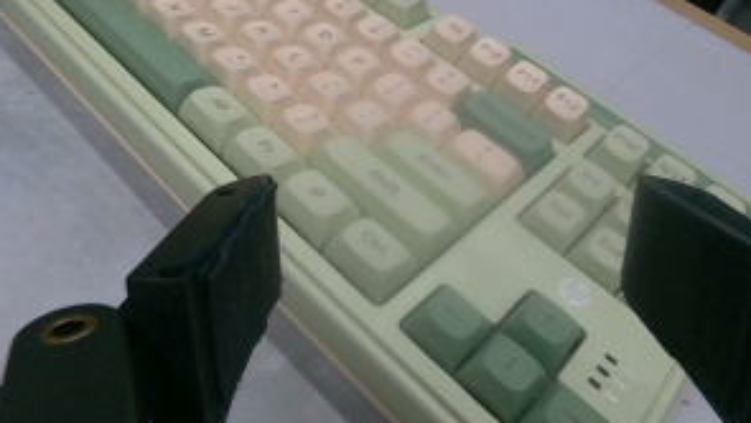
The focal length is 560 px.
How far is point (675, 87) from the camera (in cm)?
32.6
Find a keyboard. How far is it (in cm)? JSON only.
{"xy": [266, 57], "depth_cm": 20.5}
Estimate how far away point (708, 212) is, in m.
0.082
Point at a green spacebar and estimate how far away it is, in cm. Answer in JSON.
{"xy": [156, 62], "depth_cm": 18.5}
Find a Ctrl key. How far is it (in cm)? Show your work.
Location: (367, 253)
Edges: (343, 229), (400, 287)
Apparent size = √((400 − 343)² + (287 − 229)²) = 81 px
Physical size ≈ 2.3 cm
Depth = focal length × physical size / apparent size = 560 × 2.3 / 81 = 15.9 cm
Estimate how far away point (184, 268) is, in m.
0.069
